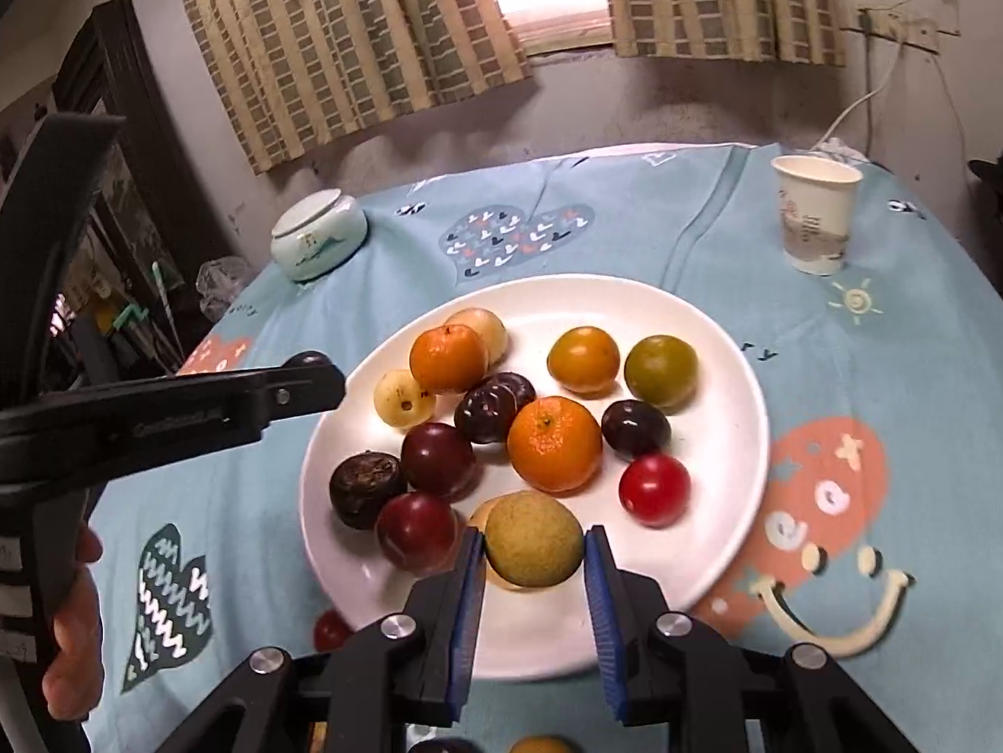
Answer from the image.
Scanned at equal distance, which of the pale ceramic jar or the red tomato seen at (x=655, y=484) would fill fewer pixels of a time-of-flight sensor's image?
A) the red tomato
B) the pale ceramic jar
A
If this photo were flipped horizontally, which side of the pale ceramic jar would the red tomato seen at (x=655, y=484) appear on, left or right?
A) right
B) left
B
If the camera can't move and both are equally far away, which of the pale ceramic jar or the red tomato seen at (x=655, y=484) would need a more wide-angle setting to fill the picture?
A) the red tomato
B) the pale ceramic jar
B
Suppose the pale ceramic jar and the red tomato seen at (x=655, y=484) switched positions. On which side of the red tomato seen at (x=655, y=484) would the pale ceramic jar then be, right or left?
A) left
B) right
B
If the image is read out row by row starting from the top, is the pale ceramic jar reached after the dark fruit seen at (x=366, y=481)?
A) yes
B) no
B
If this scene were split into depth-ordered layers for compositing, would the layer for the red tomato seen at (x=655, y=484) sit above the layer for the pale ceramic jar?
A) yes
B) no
A
